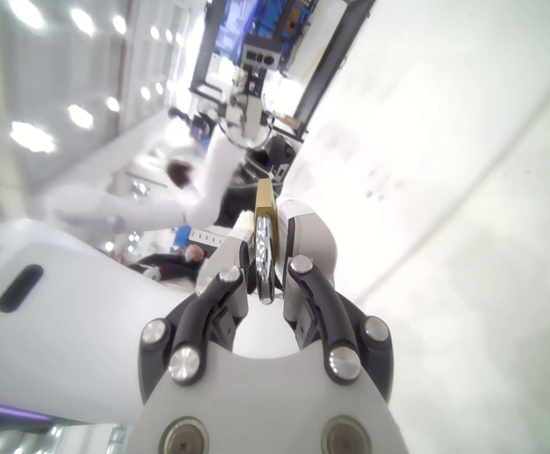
I'd like the distance from the camera to the spot at pixel [170, 323].
[A] 16 centimetres
[B] 8 centimetres
Answer: [B]
depth of the spot at pixel [203, 391]
[A] 17 centimetres
[B] 10 centimetres
[C] 5 centimetres
Answer: [C]
camera to the spot at pixel [250, 379] distance pls
[A] 6 centimetres
[B] 3 centimetres
Answer: [A]
How far from the camera would you say the spot at pixel [247, 105] is?
[A] 56 centimetres
[B] 33 centimetres
Answer: [B]
Camera distance of the spot at pixel [433, 17]?
[A] 27 centimetres
[B] 75 centimetres
[C] 16 centimetres
[D] 45 centimetres
Answer: [A]
Which one is less deep in the scene, the spot at pixel [507, 243] or the spot at pixel [71, 85]?
[A] the spot at pixel [507, 243]
[B] the spot at pixel [71, 85]
Answer: [A]
I'd like to know the distance between the spot at pixel [170, 323] and the spot at pixel [507, 243].
[A] 23 centimetres
[B] 16 centimetres
Answer: [A]
Estimate the true distance between the spot at pixel [247, 105] and the spot at pixel [433, 17].
[A] 30 centimetres
[B] 45 centimetres
[C] 13 centimetres
[D] 20 centimetres
Answer: [A]
